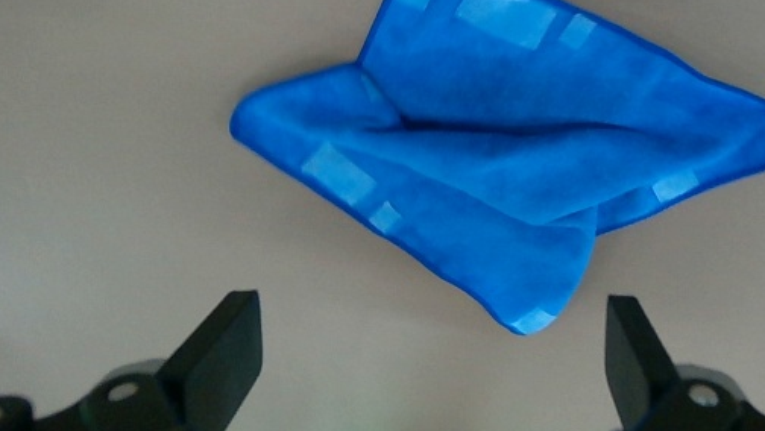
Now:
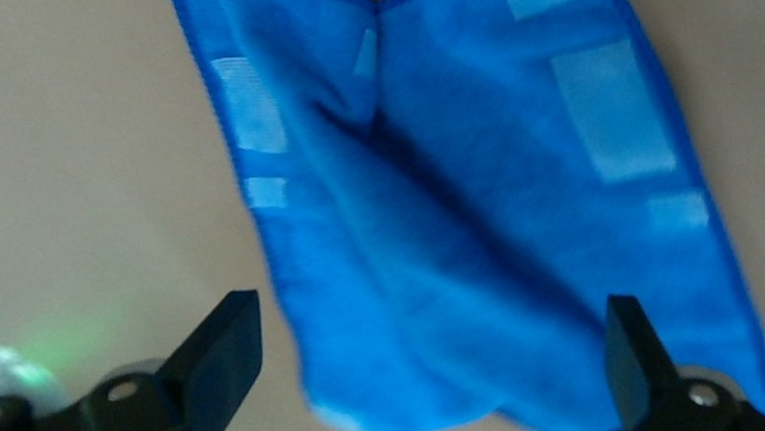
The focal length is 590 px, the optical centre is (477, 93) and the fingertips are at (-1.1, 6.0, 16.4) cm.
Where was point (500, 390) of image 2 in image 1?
[583, 205]
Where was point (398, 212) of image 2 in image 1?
[446, 149]
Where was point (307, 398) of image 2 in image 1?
[508, 331]
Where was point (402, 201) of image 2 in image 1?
[445, 141]
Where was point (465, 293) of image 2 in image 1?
[514, 161]
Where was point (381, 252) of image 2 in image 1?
[456, 176]
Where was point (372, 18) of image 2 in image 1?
[359, 70]
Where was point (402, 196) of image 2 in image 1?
[443, 139]
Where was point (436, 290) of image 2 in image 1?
[500, 172]
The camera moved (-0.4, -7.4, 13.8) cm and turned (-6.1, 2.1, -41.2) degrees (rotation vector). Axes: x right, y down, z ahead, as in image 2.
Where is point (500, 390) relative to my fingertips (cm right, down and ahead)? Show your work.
Match in image 1: (583, 205)
Lens distortion: small
Corrected for the turn = (583, 205) rotated by (6.1, -2.1, 41.2) degrees = (485, 179)
Disparity in y = 179 - 390 = -211 px
Pixels from centre = 179 - 93 = 86 px
Depth = (focal length · move down - pixels from centre · move ahead) / disparity = (590 · (-7.4) - 86 · 13.8) / (-211) = (-4366 - 1186.8) / (-211) = -5552.8 / (-211) = 26.3 cm
Right of the camera = (x - centre x) · depth / focal length = (500 - 477) · 26.3 / 590 = 1.0 cm
Down from the camera = (y - centre y) · depth / focal length = (390 - 93) · 26.3 / 590 = 13.2 cm
Offset = (right, down, depth) - fingertips = (1.0, 13.2, 26.3) - (-1.1, 6.0, 16.4) = (2.1, 7.2, 9.9) cm
Between the fingers? no
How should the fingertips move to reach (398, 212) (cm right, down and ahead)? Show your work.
Match in image 1: (446, 149)
Lens distortion: small
Corrected for the turn = (446, 149) rotated by (6.1, -2.1, 41.2) degrees = (419, 50)
Disparity in y = 50 - 212 = -162 px
Pixels from centre = 50 - 93 = -43 px
Depth = (focal length · move down - pixels from centre · move ahead) / disparity = (590 · (-7.4) - (-43) · 13.8) / (-162) = (-4366 - (-593.4)) / (-162) = -3772.6 / (-162) = 23.3 cm
Right of the camera = (x - centre x) · depth / focal length = (398 - 477) · 23.3 / 590 = -3.1 cm
Down from the camera = (y - centre y) · depth / focal length = (212 - 93) · 23.3 / 590 = 4.7 cm
Offset = (right, down, depth) - fingertips = (-3.1, 4.7, 23.3) - (-1.1, 6.0, 16.4) = (-2.0, -1.3, 6.9) cm
Between the fingers? no
